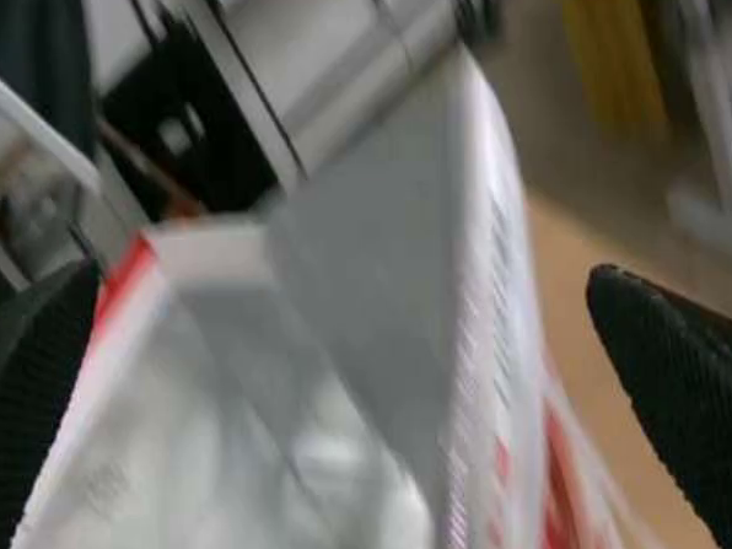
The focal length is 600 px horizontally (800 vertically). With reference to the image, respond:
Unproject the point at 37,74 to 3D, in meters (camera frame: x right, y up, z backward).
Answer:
(-0.592, 0.270, -0.991)

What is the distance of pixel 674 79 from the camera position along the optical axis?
5.700 feet

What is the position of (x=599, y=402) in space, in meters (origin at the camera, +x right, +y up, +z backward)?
(0.176, -0.073, -0.482)

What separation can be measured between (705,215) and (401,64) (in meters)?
1.58

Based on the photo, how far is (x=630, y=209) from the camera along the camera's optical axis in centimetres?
171.7

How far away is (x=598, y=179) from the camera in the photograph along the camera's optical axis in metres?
1.86

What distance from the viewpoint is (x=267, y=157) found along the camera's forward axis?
2685 mm

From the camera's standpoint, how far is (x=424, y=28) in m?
2.80

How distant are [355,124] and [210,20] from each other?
792 millimetres

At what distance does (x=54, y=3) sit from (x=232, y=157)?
5.080 ft

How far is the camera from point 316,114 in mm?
2755

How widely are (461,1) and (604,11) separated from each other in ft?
3.98

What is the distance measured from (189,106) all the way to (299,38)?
0.56m

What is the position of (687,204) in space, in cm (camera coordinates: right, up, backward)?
(79.6, 13.3, -159.4)

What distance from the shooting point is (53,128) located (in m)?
1.00

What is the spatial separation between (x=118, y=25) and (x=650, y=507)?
225.3 cm

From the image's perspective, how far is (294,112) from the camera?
271.4cm

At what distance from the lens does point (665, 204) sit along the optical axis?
1.67 m

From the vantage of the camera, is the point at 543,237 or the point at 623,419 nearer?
the point at 623,419
